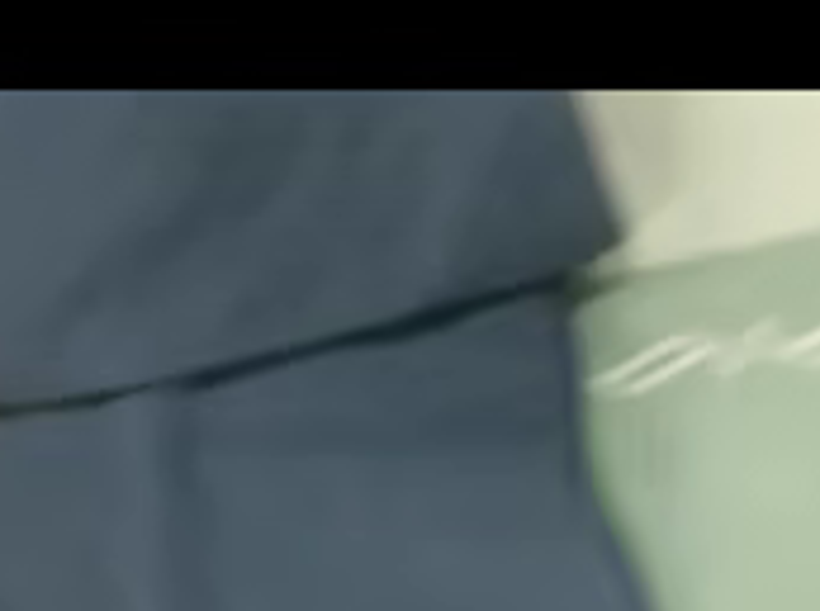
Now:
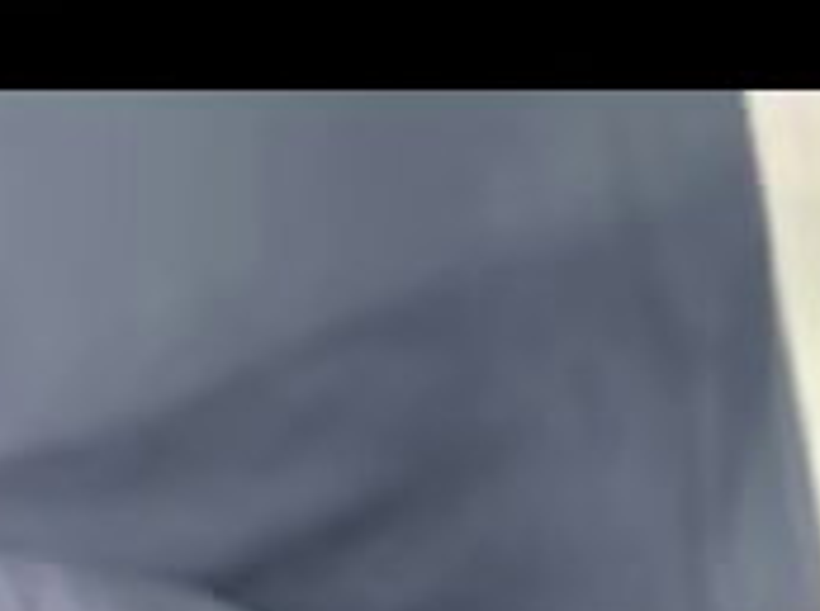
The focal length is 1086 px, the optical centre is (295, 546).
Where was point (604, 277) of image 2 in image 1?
out of view
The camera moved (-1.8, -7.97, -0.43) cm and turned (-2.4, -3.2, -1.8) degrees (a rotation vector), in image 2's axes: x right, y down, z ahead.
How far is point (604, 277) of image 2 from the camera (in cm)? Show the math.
Same point in image 1: out of view, so can't triangulate
Depth ≈ 21.3 cm
